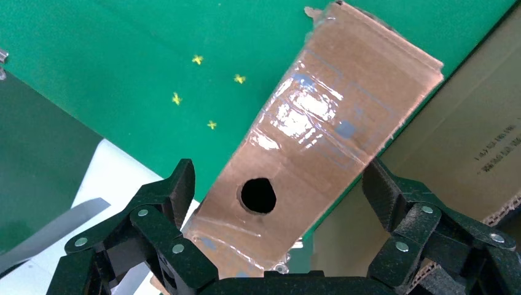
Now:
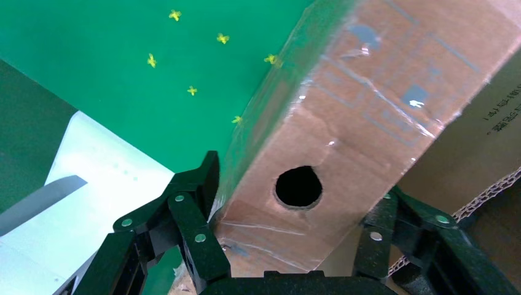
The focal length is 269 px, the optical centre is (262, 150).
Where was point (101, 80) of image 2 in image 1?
[130, 115]
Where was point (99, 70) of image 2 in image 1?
[129, 106]
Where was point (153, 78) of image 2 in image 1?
[177, 113]
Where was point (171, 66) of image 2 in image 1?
[193, 102]
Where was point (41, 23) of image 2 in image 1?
[82, 67]
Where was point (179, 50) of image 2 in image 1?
[200, 89]
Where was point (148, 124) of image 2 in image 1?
[170, 154]
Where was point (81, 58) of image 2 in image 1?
[113, 96]
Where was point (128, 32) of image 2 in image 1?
[156, 74]
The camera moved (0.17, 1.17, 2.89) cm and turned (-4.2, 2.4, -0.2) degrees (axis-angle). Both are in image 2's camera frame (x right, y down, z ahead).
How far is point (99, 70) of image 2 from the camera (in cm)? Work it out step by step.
Same point in image 1: (129, 106)
Lens distortion: small
Without the rotation = (129, 106) rotated by (4.2, -2.4, 0.2) degrees = (113, 84)
Parallax in x = 113 - 99 = 14 px
Pixels from centre = 113 - 262 = -149 px
Depth = (focal length * move right - pixels from centre * move ahead) / parallax = (269 * 0.17 - (-149) * 2.89) / 14 = (45.73 - (-430.61)) / 14 = 476.34 / 14 = 34.0 cm
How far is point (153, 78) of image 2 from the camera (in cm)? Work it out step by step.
Same point in image 1: (177, 113)
Lens distortion: small
Without the rotation = (177, 113) rotated by (4.2, -2.4, 0.2) degrees = (163, 92)
Parallax in y = 92 - 78 = 14 px
Pixels from centre = 92 - 150 = -58 px
Depth = (focal length * move down - pixels from centre * move ahead) / parallax = (269 * 1.17 - (-58) * 2.89) / 14 = (314.73 - (-167.62)) / 14 = 482.35 / 14 = 34.5 cm
